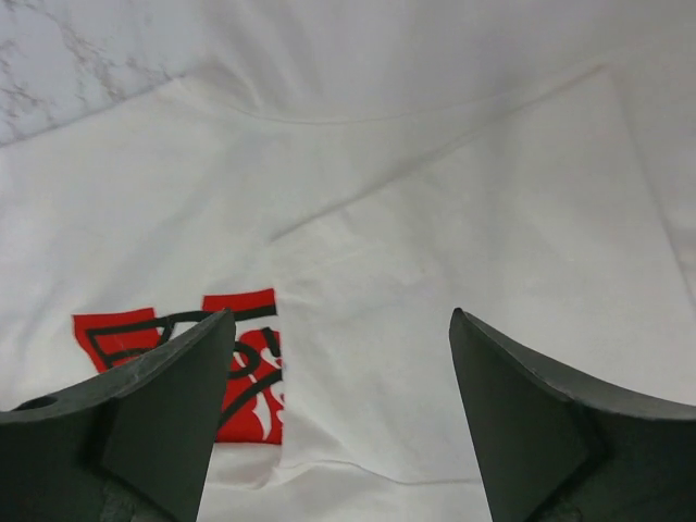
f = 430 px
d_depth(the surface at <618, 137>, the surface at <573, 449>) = 11.3 centimeters.
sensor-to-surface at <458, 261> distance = 21.5 centimeters.
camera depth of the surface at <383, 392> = 25.1 centimeters.
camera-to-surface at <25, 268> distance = 28.9 centimeters.
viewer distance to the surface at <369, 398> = 25.5 centimeters.
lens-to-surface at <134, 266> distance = 26.6 centimeters.
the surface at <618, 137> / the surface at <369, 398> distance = 18.6 centimeters.
